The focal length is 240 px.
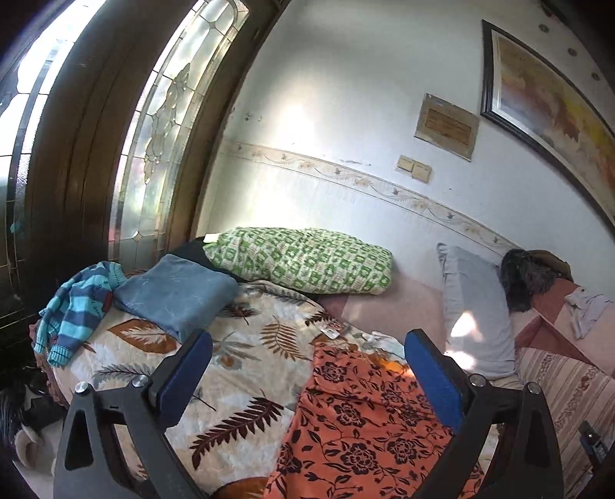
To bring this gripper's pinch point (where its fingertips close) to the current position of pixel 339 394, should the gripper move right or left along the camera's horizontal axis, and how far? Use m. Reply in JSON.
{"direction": "right", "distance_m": 0.074}

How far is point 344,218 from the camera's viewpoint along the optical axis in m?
1.13

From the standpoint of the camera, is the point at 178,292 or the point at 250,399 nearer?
the point at 250,399

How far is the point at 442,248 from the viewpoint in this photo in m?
0.95

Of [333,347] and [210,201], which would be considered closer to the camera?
[333,347]

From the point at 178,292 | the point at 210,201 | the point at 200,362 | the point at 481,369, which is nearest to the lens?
the point at 200,362

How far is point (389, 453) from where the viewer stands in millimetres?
335

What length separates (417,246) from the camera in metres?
1.05

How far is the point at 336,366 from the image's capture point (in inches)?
22.34

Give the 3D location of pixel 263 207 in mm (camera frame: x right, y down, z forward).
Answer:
(-239, -314, 1245)

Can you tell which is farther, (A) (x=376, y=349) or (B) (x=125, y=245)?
(B) (x=125, y=245)

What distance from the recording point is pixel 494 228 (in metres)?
0.92

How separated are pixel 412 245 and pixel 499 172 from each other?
659 mm

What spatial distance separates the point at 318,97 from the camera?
1035 millimetres

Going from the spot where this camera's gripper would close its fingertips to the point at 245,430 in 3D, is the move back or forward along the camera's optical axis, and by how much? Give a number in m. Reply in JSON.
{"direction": "forward", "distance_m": 0.193}

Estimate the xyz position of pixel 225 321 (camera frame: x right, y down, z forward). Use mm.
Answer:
(-224, 157, 609)

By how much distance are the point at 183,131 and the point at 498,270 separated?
1.68 m

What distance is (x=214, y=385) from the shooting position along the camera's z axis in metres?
0.39

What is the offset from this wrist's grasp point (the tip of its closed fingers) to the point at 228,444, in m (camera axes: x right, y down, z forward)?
(-0.126, 0.255, 0.153)

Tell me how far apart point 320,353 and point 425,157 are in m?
1.00

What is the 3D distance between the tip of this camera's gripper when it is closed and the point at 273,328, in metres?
0.57

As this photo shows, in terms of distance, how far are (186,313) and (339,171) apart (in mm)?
941

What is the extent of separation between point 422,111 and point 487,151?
1.334ft

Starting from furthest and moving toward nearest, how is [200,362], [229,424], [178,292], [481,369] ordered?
[481,369], [178,292], [229,424], [200,362]

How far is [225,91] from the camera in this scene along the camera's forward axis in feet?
3.15

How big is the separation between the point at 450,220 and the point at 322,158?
710mm

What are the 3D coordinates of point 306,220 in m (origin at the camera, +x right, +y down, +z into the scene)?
(-0.004, -0.225, 1.189)
